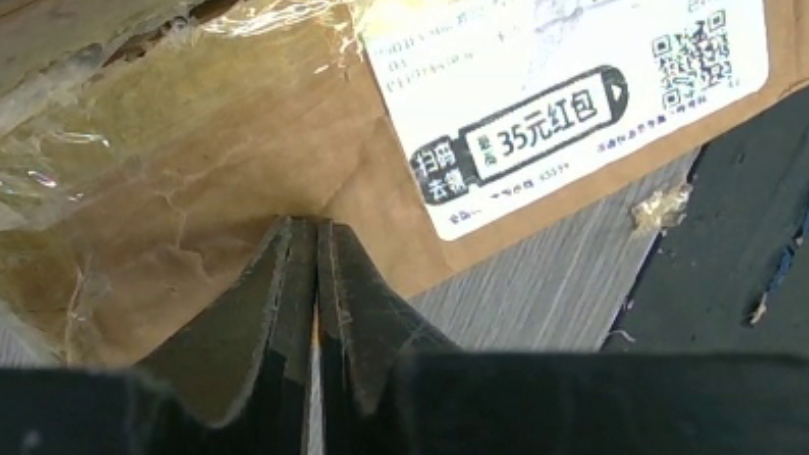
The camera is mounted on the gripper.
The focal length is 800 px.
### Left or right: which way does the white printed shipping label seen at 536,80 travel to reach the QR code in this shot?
right

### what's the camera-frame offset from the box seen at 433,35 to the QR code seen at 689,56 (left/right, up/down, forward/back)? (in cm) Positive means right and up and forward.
5, 0, 2

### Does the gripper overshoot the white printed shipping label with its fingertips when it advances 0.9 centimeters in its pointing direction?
no

